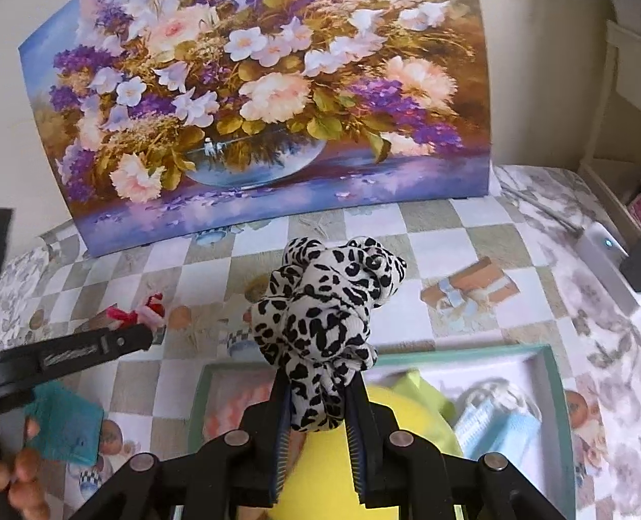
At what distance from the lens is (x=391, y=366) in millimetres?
228

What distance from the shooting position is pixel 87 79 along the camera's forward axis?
26.5 centimetres

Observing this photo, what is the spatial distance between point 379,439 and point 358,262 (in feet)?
0.207

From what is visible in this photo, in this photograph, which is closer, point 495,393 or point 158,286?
point 495,393

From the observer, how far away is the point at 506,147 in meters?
0.391

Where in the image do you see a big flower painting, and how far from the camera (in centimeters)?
(258,96), 30.2 centimeters

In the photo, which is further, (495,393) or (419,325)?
(419,325)

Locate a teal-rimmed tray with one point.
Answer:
(556, 396)

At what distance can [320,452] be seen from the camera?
0.460 feet

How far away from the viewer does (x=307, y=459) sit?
0.141 meters

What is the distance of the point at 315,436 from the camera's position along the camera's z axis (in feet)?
0.488

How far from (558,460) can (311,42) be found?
43.9 centimetres

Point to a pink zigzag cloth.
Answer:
(235, 409)

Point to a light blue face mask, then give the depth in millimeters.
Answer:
(498, 419), 180 millimeters

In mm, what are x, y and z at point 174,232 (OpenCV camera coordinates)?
(-198, -42, 394)

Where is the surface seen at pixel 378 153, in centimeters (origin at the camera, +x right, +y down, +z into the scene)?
(6.6, -12.2, 33.6)

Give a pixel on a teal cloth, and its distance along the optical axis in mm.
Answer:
[64,424], 184 mm

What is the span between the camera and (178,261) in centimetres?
36.8

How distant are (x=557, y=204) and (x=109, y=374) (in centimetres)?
60.3

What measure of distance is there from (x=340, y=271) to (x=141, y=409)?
0.270m

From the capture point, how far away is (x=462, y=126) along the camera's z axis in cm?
31.1

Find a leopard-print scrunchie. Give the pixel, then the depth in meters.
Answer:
[327, 302], 0.100 meters

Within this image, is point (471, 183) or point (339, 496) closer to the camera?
point (339, 496)
